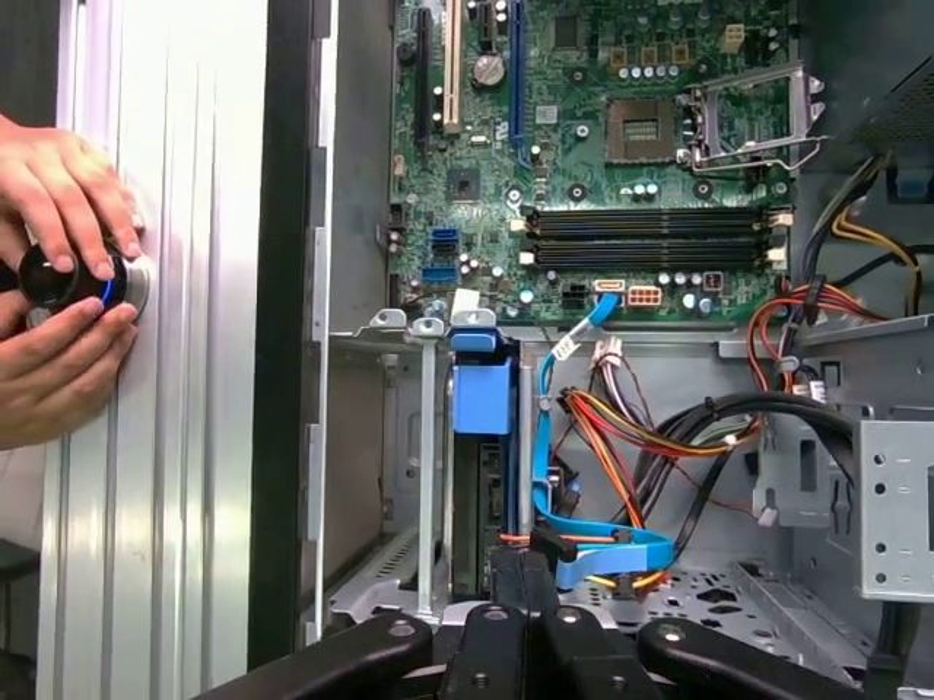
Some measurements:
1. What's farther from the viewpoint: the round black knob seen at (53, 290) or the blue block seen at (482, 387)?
the round black knob
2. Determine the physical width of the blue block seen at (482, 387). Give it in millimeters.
roughly 22 mm
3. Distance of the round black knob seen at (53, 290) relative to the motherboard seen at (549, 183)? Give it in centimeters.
roughly 33.7 cm
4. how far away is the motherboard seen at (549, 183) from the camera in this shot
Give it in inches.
roughly 14.4 in
